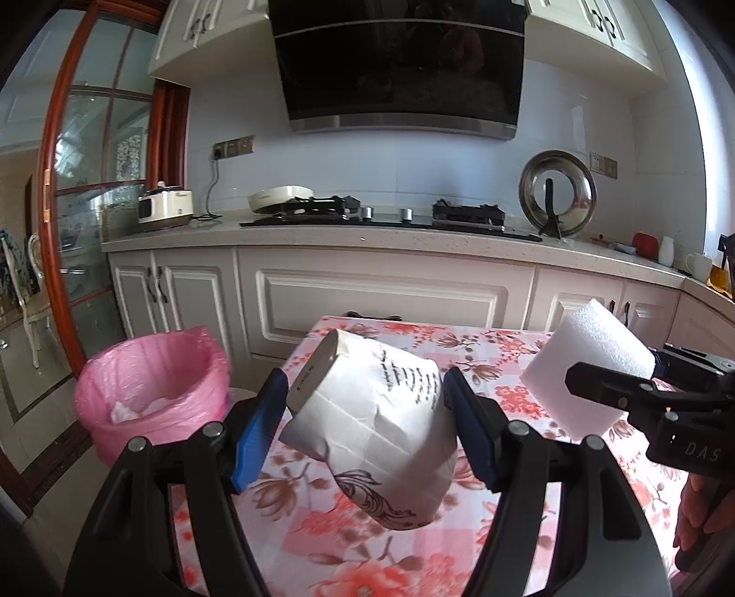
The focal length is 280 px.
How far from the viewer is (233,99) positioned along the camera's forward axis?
103.8 cm

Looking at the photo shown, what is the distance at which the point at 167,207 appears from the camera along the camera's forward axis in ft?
3.118

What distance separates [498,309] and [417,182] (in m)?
0.682

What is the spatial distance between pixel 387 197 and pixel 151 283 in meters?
0.971

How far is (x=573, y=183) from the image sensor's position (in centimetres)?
68.5

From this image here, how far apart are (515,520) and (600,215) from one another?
1415 mm

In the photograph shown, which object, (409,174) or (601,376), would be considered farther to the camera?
(409,174)

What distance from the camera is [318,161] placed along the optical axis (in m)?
1.101

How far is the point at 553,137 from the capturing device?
0.857 meters

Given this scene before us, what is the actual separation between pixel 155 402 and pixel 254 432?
37.0 centimetres

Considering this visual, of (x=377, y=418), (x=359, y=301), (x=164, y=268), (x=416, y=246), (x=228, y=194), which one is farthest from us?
(x=228, y=194)

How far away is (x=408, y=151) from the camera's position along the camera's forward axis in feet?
3.350

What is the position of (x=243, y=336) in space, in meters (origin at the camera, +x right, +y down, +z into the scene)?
(-0.363, 0.100, 0.777)

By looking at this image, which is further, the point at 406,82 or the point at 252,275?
the point at 406,82

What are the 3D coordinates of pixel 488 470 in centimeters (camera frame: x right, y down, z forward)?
(3.4, 4.7, 6.3)

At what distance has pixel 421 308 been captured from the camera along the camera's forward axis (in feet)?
2.107

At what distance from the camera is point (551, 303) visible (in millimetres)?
575

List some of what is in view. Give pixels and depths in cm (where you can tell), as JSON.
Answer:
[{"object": "crumpled white paper bag", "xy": [372, 427], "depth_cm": 8.3}, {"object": "pink-lined bin", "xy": [152, 395]}, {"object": "floral-clothed bench", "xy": [483, 354], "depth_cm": 49.5}]
